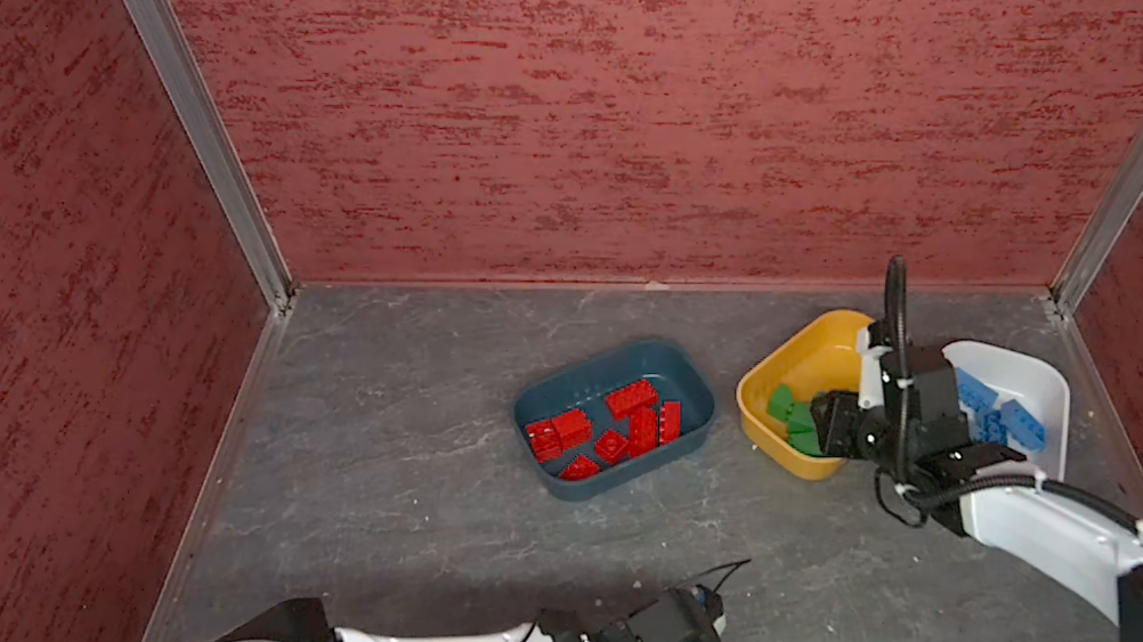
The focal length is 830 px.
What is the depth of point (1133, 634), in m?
0.488
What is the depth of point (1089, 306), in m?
1.241
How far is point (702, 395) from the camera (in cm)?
104.2
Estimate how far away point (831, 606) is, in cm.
92.9
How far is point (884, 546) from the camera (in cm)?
97.8
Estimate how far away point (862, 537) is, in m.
0.983
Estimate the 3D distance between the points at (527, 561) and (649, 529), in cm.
14.9
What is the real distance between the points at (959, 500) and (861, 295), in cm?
61.5
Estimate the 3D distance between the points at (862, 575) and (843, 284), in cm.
47.8
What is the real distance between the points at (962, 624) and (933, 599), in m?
0.039
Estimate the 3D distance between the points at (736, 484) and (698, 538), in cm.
9.2
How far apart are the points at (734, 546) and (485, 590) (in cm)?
29.3
